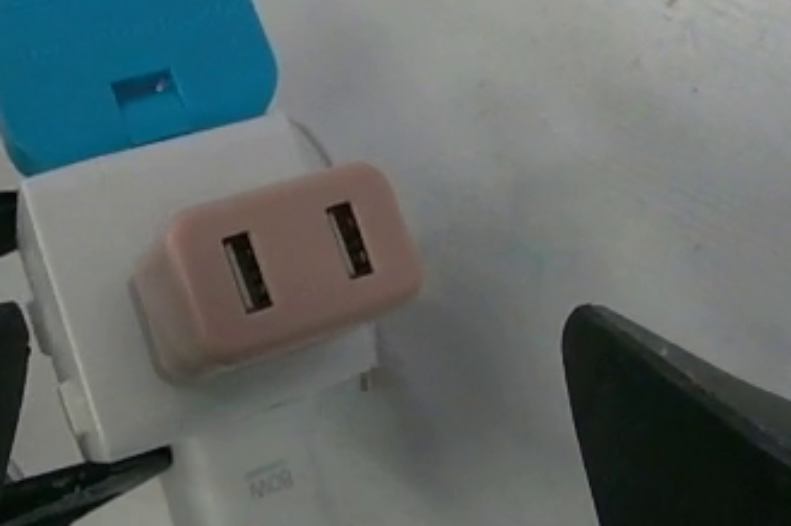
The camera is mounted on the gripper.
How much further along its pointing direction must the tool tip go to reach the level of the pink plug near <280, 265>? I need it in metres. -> around 0.010 m
